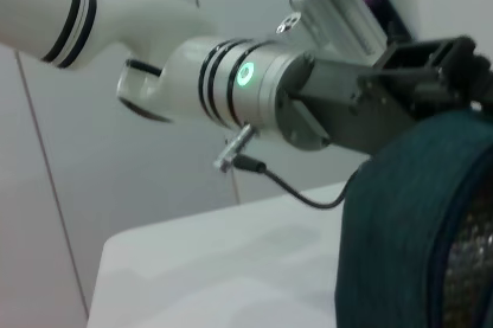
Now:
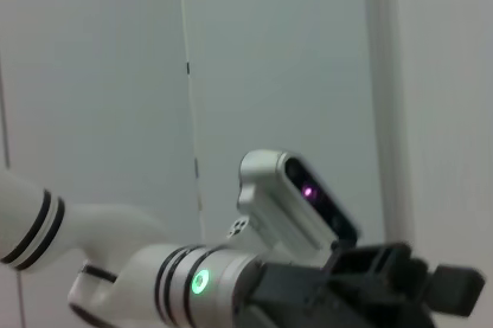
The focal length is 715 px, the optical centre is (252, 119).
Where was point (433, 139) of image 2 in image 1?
out of view
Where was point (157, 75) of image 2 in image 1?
out of view
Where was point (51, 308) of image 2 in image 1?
[80, 154]
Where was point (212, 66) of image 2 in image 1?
out of view
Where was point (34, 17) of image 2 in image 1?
out of view
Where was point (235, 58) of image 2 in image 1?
out of view
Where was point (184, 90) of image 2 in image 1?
out of view
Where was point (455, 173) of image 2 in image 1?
out of view
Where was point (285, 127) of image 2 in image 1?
out of view
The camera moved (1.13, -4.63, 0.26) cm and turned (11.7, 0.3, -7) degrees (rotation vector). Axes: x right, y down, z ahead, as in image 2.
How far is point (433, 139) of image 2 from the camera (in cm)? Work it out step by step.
Match in image 1: out of view, so can't triangulate
Depth by eye: about 117.3 cm
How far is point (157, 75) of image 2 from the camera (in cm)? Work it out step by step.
Match in image 1: out of view, so can't triangulate
Depth by eye: about 134.6 cm
